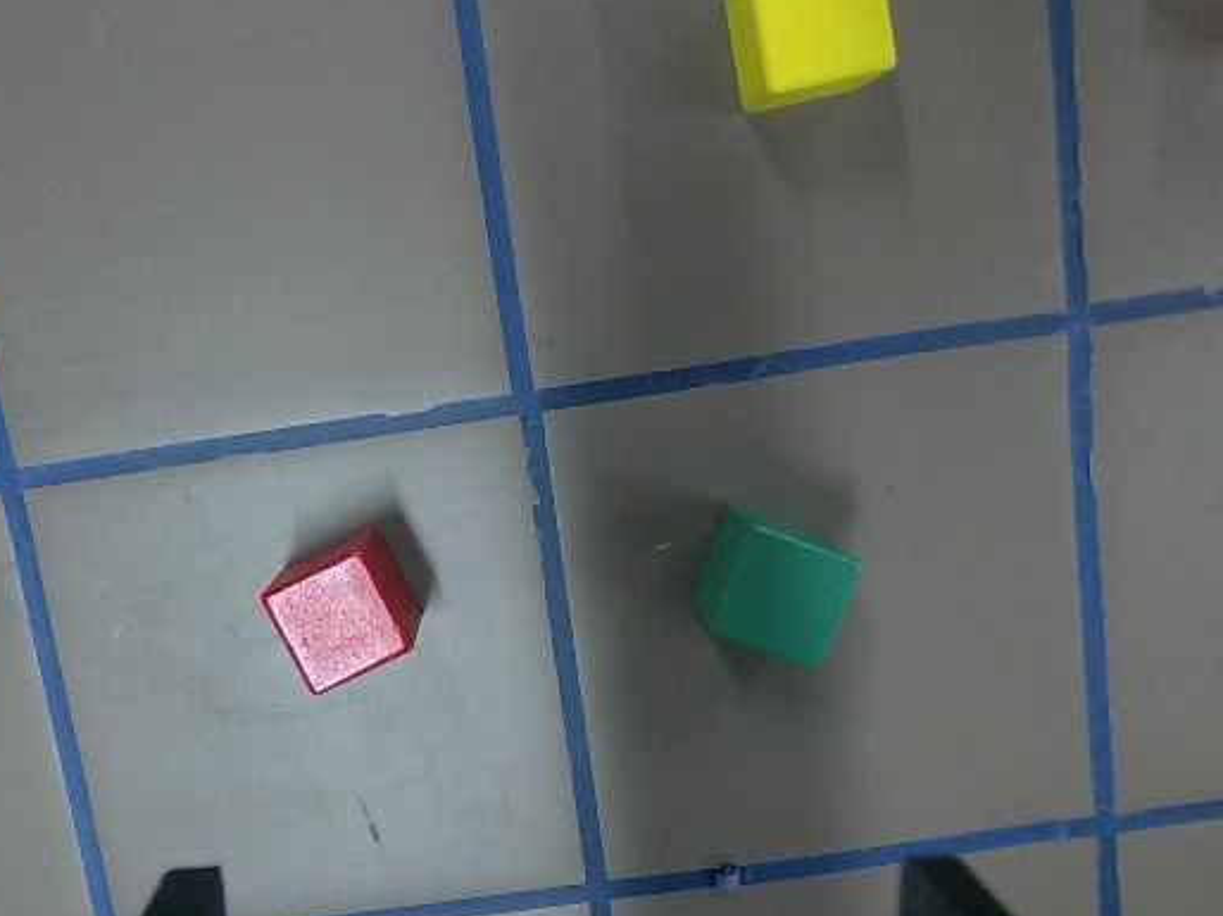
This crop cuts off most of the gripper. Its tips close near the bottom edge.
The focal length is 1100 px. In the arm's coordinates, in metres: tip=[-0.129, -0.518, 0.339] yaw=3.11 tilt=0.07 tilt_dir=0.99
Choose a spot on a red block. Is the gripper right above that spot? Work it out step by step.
Red block: at (343, 605)
Spot straight below the gripper: (523, 490)
Offset right in the image ≈ -0.076 m
Offset up in the image ≈ -0.040 m
Image right, in the arm's axes = (cos(yaw), sin(yaw)) = (cos(3.11), sin(3.11)) = (-1.000, 0.032)
Image up, in the arm's axes = (-sin(yaw), cos(yaw)) = (-0.032, -1.000)
Move = offset right * image right + offset up * image up = -0.076 * (-1.000, 0.032) + (-0.040) * (-0.032, -1.000) = (0.077, 0.038) m
Target = tip + move = (-0.129, -0.518) + (0.077, 0.038) = (-0.052, -0.480) m
Distance to move = sqrt(0.077^2 + 0.038^2) = 0.086 m
Lined up (within 0.02 m)? 0.086 >= 0.02, so no
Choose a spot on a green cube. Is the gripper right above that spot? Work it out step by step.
Green cube: at (776, 586)
Spot straight below the gripper: (523, 490)
Offset right in the image ≈ 0.105 m
Offset up in the image ≈ -0.034 m
Image right, in the arm's axes = (cos(yaw), sin(yaw)) = (cos(3.11), sin(3.11)) = (-1.000, 0.032)
Image up, in the arm's axes = (-sin(yaw), cos(yaw)) = (-0.032, -1.000)
Move = offset right * image right + offset up * image up = 0.105 * (-1.000, 0.032) + (-0.034) * (-0.032, -1.000) = (-0.104, 0.037) m
Target = tip + move = (-0.129, -0.518) + (-0.104, 0.037) = (-0.233, -0.481) m
Distance to move = sqrt((-0.104)^2 + 0.037^2) = 0.110 m
Lined up (within 0.02 m)? 0.110 >= 0.02, so no
